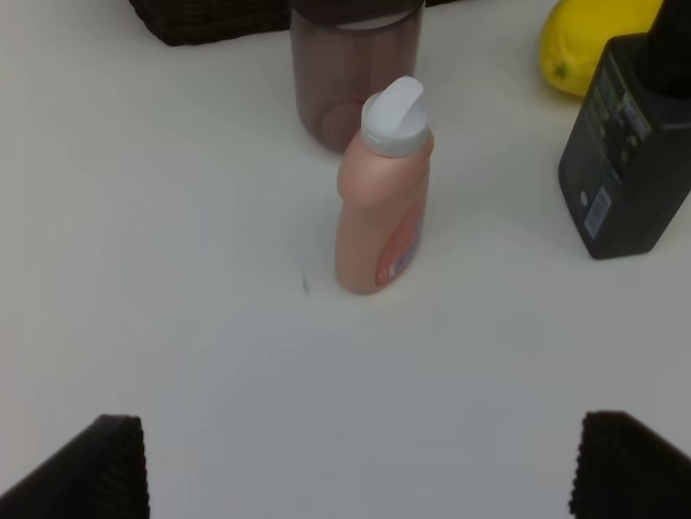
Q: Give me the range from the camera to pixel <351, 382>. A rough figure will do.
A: 33 centimeters
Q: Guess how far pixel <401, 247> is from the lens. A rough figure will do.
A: 34 centimeters
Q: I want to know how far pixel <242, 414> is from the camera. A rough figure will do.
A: 32 centimeters
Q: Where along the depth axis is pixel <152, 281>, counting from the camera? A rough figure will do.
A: 35 centimeters
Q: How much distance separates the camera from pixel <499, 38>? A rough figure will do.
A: 45 centimeters
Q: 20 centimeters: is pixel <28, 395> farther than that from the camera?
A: yes
